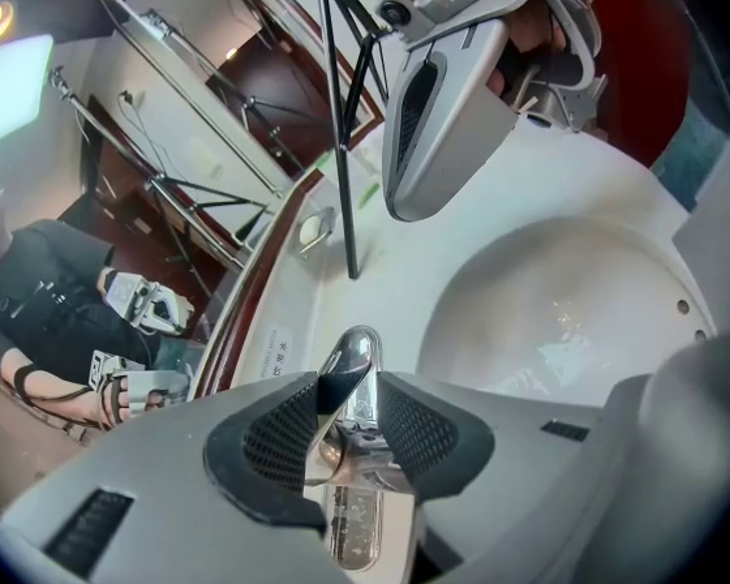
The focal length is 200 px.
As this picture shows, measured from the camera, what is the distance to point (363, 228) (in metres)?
0.392

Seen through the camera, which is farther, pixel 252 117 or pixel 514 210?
pixel 252 117

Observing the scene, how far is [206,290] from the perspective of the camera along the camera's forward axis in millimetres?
627

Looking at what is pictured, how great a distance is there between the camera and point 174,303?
299 millimetres

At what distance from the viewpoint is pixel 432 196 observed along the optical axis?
8.6cm

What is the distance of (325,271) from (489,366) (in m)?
0.307

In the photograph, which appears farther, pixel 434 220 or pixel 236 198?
pixel 236 198

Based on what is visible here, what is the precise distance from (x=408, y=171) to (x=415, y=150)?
1.0 cm

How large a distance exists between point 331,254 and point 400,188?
319 mm

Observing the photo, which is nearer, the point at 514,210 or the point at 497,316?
the point at 497,316

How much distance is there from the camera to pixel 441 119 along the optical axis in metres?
0.059

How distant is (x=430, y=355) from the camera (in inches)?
7.90

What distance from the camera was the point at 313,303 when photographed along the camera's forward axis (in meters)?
0.330

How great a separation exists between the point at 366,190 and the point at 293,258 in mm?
267

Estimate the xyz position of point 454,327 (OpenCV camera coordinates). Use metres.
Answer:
(0.096, 0.039, 0.203)

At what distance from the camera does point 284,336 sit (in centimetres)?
25.7

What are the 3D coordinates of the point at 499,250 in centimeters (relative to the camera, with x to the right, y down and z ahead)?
(16.7, -4.8, 21.5)

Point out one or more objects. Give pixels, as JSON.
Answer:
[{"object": "basin", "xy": [562, 295]}]
